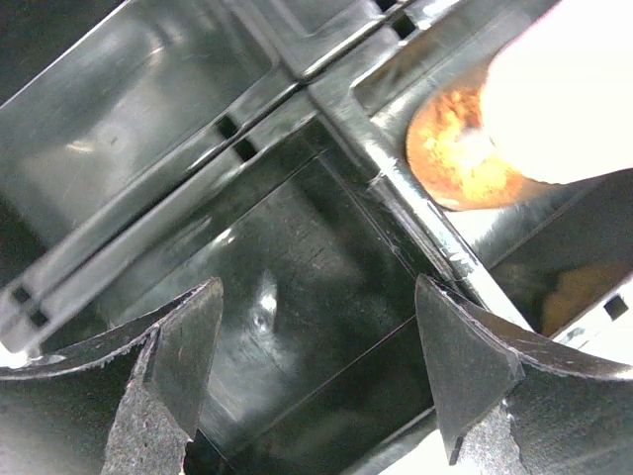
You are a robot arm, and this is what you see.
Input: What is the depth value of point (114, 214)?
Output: approx. 14.5 centimeters
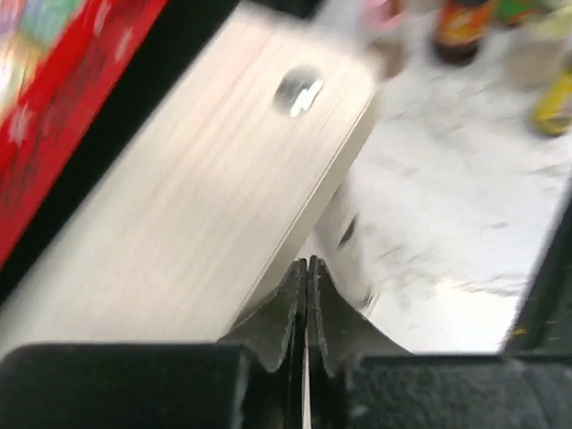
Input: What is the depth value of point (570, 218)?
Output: approx. 42.5 centimeters
